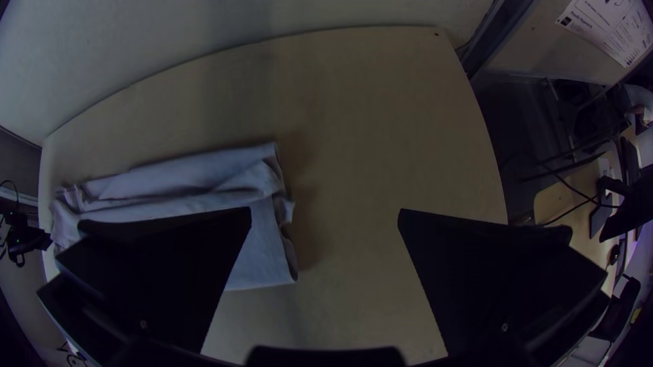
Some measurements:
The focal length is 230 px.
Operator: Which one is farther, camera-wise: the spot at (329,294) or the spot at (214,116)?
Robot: Looking at the spot at (329,294) and the spot at (214,116), the one further back is the spot at (214,116).
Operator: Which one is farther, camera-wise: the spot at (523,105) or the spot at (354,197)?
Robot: Looking at the spot at (523,105) and the spot at (354,197), the one further back is the spot at (523,105).
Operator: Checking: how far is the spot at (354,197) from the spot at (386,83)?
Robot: The distance of the spot at (354,197) from the spot at (386,83) is about 16.6cm.
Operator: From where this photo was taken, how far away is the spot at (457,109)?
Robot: The spot at (457,109) lies at roughly 30.1cm from the camera.
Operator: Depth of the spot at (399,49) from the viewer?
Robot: From the lens, the spot at (399,49) is about 32.9cm away.
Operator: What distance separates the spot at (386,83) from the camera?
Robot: The spot at (386,83) sits 31.4cm from the camera.
